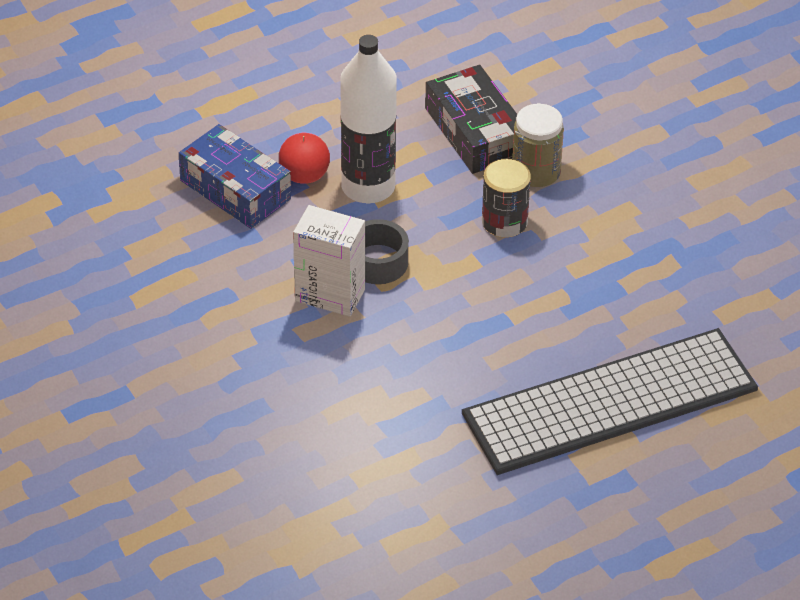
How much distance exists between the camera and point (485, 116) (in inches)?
176.24

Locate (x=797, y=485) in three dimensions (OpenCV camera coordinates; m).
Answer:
(0.586, 0.273, 4.035)

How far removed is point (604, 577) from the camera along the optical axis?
3.917 meters

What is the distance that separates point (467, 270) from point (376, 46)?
0.386 metres

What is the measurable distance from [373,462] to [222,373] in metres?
0.289

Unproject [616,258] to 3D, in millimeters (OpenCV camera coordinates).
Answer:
(344, -66, 4346)

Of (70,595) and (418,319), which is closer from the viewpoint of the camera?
(70,595)

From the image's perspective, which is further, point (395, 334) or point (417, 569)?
point (395, 334)

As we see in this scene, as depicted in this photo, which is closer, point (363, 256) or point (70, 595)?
point (70, 595)

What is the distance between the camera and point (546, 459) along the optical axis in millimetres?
4064

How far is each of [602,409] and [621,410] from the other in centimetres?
2.9

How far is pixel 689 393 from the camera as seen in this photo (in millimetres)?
4132

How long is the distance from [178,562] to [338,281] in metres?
0.539

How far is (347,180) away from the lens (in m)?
4.408

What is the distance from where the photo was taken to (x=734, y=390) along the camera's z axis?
4.141m

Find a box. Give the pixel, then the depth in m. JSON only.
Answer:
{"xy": [235, 176], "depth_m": 4.371}

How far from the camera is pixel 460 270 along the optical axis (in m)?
4.325

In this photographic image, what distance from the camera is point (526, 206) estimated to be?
434.4cm
